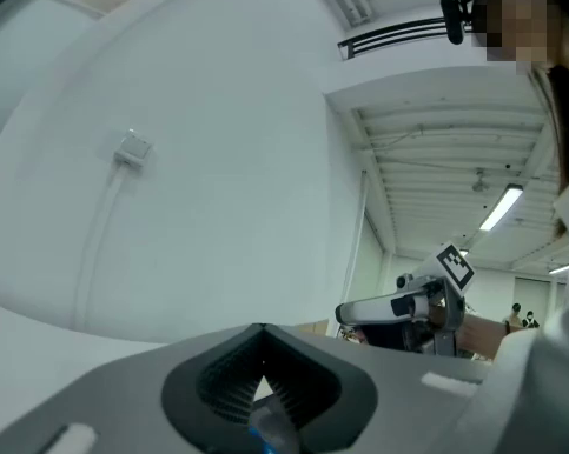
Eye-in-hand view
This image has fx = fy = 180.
[INFO] larger camera distance pixel <408, 201> or pixel <325, 291>: pixel <408, 201>
[INFO] proximity winner pixel <305, 282> vs pixel <331, 249>: pixel <305, 282>
[INFO] camera-to-pixel <407, 302> distance (m): 0.2
[INFO] depth of pixel <321, 254> (m): 1.3
[INFO] pixel <326, 281> depth from viewpoint (m): 1.4
